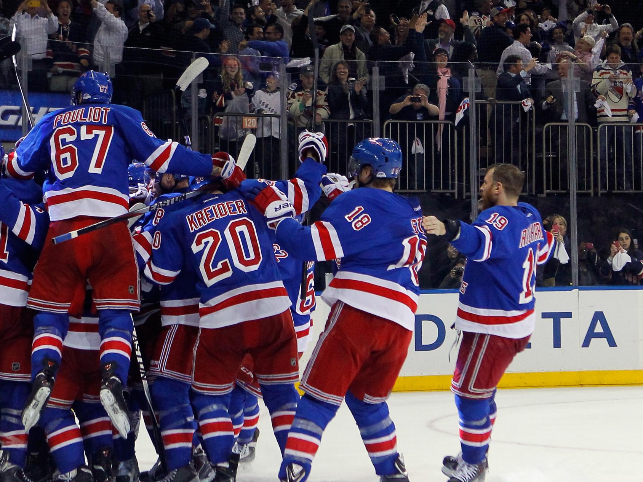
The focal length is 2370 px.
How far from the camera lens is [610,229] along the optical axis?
17.4 metres

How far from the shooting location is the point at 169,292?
9.69m

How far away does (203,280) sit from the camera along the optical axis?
9.09 m

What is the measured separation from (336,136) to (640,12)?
7729 millimetres

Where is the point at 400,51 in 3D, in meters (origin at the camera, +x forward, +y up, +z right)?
(19.36, 1.55, 0.65)

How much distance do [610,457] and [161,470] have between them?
9.17 ft

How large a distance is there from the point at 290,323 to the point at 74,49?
18.7 ft

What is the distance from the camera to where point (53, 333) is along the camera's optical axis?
9063mm

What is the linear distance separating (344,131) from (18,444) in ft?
24.3

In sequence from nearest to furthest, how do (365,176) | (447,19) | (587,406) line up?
(365,176)
(587,406)
(447,19)

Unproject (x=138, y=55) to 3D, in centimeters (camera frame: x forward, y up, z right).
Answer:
(1493, 117, -116)

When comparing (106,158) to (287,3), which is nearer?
(106,158)

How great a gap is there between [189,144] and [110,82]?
470 centimetres

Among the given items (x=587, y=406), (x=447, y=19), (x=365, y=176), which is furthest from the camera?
(x=447, y=19)

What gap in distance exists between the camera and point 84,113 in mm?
9483

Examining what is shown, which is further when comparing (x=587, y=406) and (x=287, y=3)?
(x=287, y=3)

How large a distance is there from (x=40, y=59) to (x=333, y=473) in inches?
179

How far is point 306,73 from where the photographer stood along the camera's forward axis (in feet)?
53.3

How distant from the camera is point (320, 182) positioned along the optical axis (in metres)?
9.71

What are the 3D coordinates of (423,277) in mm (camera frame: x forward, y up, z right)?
(17035, -265, 731)

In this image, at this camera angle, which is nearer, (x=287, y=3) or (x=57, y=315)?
(x=57, y=315)

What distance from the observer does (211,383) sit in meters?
9.07

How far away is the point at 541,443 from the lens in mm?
12436
